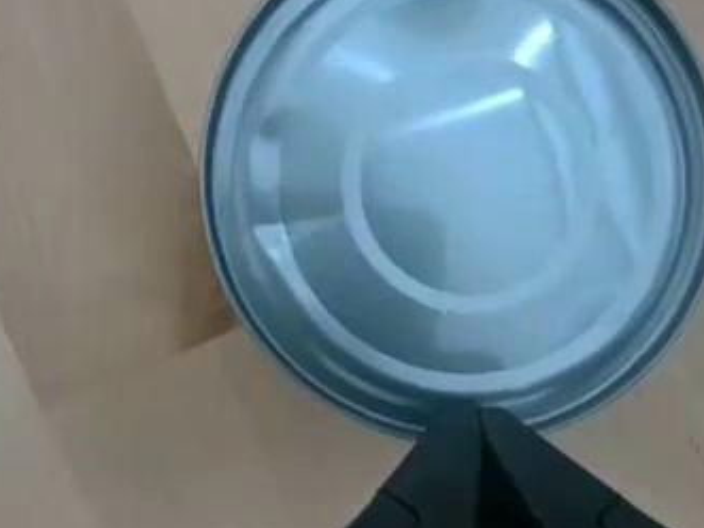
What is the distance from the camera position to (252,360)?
141mm

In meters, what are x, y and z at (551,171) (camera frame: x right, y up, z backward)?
(0.033, 0.015, -0.111)

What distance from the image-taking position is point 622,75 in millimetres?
107

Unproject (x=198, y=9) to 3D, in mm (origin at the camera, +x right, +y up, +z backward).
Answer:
(-30, 50, -142)

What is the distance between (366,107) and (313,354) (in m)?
0.040

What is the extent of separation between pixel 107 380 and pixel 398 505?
0.089 metres

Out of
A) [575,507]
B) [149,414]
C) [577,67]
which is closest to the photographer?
[575,507]

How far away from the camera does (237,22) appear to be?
142mm

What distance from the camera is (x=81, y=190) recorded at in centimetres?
14.1

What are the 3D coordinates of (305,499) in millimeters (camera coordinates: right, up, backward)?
(-10, -49, -141)

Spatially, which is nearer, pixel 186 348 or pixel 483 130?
pixel 483 130

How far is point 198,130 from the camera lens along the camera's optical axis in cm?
14.1

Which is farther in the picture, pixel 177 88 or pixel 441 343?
pixel 177 88

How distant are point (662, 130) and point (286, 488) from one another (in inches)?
3.87

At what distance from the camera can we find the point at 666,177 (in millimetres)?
108

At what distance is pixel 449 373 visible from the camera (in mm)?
112

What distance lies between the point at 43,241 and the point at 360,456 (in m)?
0.076

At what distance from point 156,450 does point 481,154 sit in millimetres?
87

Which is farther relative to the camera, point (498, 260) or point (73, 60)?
point (73, 60)

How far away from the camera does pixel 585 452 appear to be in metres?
0.142

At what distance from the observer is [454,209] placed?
0.112 m

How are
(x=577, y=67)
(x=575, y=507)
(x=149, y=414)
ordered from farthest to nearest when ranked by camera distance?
1. (x=149, y=414)
2. (x=577, y=67)
3. (x=575, y=507)

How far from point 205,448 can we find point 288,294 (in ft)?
0.152
